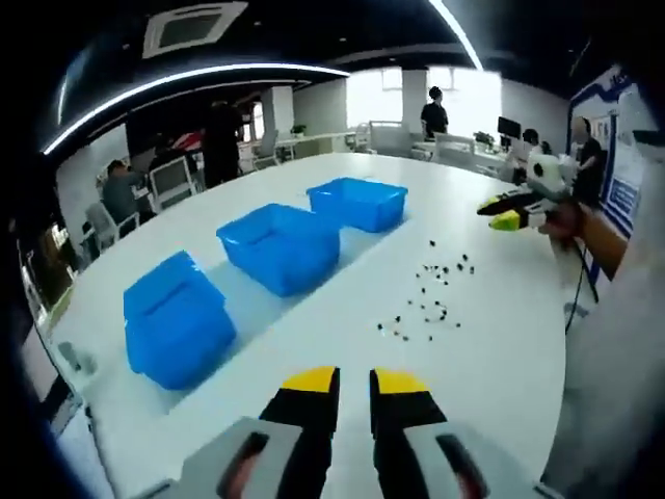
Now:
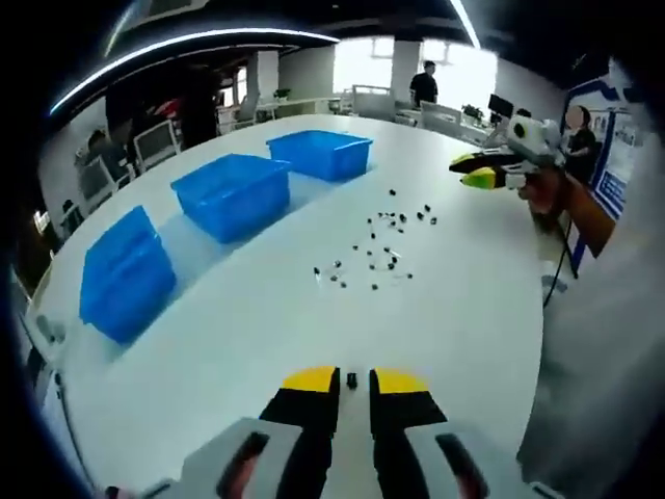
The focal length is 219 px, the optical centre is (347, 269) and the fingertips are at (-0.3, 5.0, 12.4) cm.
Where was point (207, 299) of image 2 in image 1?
[274, 354]
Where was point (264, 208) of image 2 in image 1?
[317, 264]
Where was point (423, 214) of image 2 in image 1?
[462, 264]
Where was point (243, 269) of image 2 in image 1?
[307, 325]
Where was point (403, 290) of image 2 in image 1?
[453, 339]
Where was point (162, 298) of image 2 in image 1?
[221, 351]
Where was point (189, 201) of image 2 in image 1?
[238, 251]
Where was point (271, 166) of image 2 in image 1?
[320, 223]
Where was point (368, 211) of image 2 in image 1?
[414, 265]
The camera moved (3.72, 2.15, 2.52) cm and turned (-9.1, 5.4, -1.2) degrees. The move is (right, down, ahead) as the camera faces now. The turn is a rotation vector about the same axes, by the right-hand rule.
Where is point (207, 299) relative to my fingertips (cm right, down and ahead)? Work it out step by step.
Match in image 1: (274, 354)
Lens distortion: too large to triangulate
Depth ≈ 16.5 cm
Right of the camera ≈ -12.5 cm
Down from the camera ≈ 2.7 cm
Offset = (right, down, depth) - fingertips = (-12.5, 2.7, 16.5) - (-0.3, 5.0, 12.4) = (-12.2, -2.3, 4.1) cm
Between the fingers? no
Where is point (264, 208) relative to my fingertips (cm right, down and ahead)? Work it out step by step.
Match in image 1: (317, 264)
Lens distortion: too large to triangulate
Depth ≈ 23.7 cm
Right of the camera ≈ -9.8 cm
Down from the camera ≈ -7.2 cm
Offset = (right, down, depth) - fingertips = (-9.8, -7.2, 23.7) - (-0.3, 5.0, 12.4) = (-9.5, -12.2, 11.3) cm
Between the fingers? no
